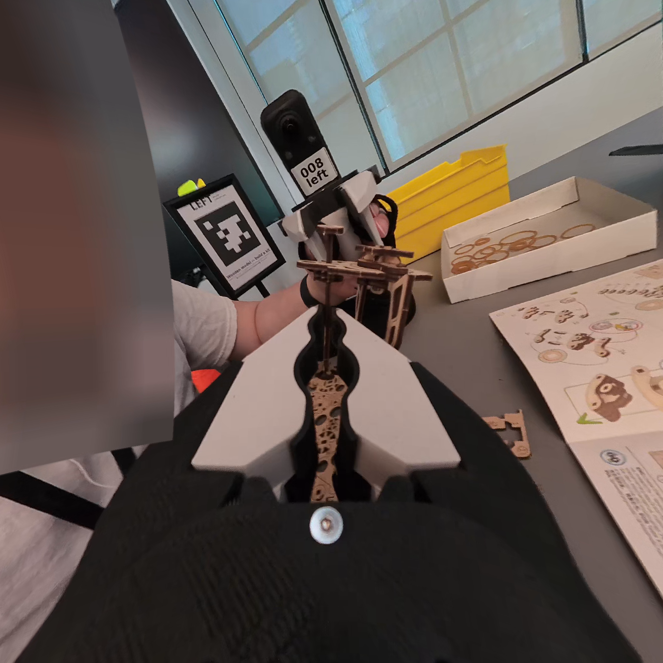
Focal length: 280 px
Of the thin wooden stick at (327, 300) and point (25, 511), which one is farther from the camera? Point (25, 511).
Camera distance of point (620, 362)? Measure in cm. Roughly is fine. 16 cm.
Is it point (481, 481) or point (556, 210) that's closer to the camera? Point (481, 481).
